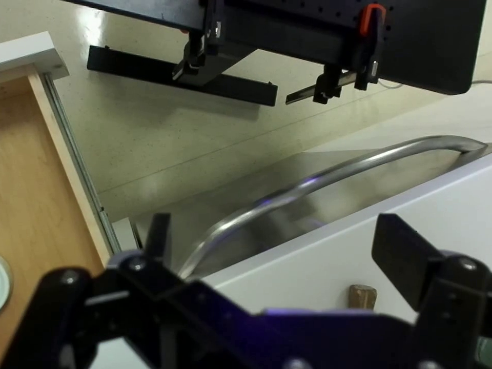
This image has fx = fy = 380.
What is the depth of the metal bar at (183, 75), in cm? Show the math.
Real size ≈ 59.0 cm
Edges: (88, 56), (275, 95)
Size in pixels = √((275 − 88)² + (95 − 56)²) = 191 px
Depth = focal length × real size ÷ size in pixels = 380 × 59.0 ÷ 191 = 117.4 cm
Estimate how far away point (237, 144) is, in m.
1.28
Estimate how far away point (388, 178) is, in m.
0.64
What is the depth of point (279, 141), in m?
1.32
